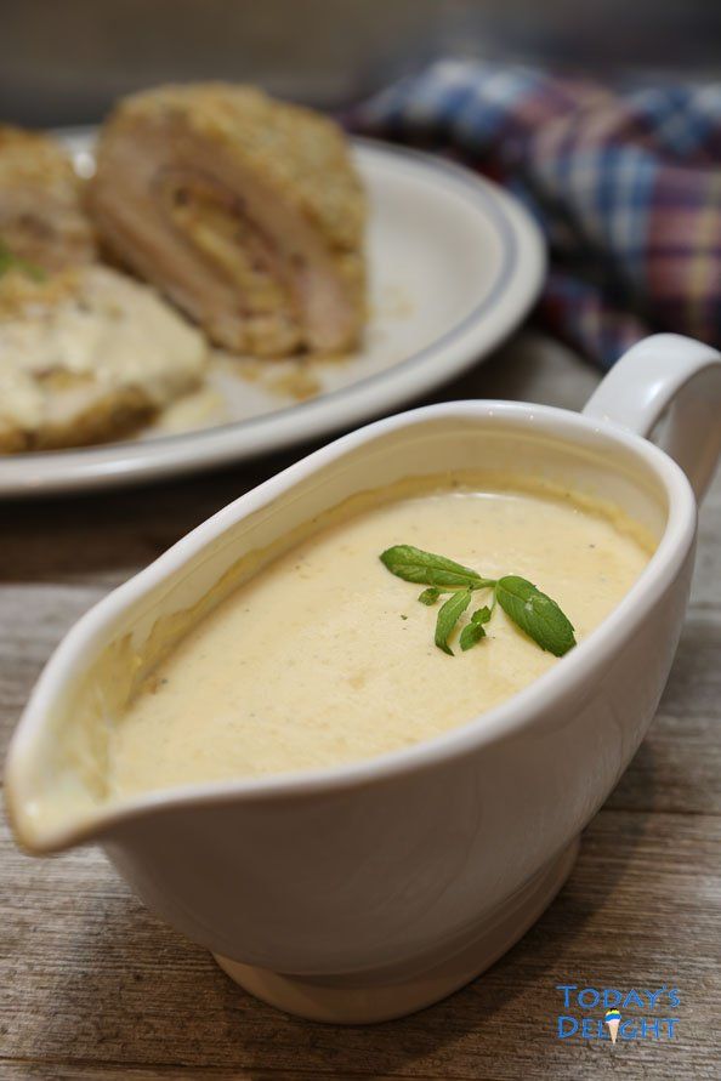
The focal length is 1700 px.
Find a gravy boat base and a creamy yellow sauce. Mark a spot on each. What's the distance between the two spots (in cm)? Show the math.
Gravy boat base: at (406, 983), depth ≈ 36.6 cm
Creamy yellow sauce: at (362, 643), depth ≈ 37.1 cm
Gap across the image ≈ 7.3 cm
Depth gap = 37.1 - 36.6 = 0.5 cm
Total distance = √(gap across the image² + depth gap²) = √(7.3² + 0.5²) = 7.3 cm
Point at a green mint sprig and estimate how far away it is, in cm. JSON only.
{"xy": [463, 591], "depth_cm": 37.8}
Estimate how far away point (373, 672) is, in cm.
36.3
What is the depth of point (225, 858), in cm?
31.8
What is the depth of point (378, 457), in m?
0.40
